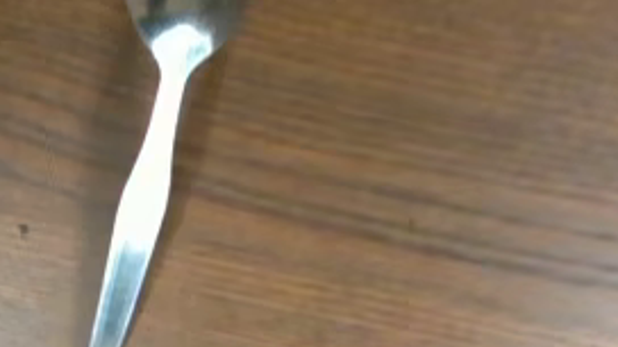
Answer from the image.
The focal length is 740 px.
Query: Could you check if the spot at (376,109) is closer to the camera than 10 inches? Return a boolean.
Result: true
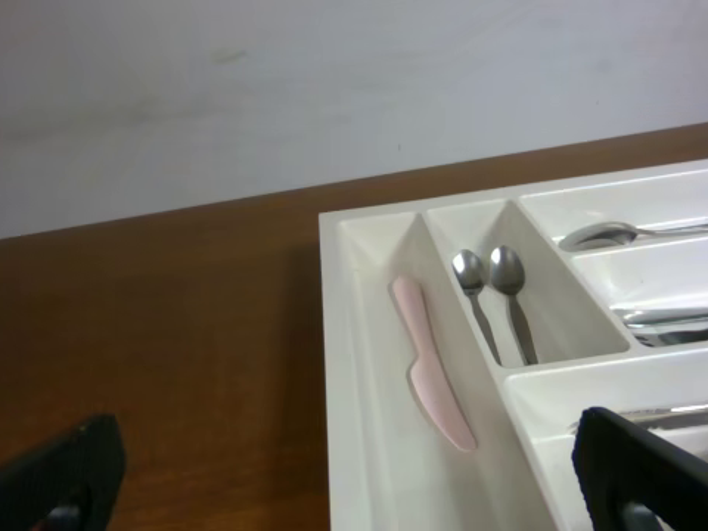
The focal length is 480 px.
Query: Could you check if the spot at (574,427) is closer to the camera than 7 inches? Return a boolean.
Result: false
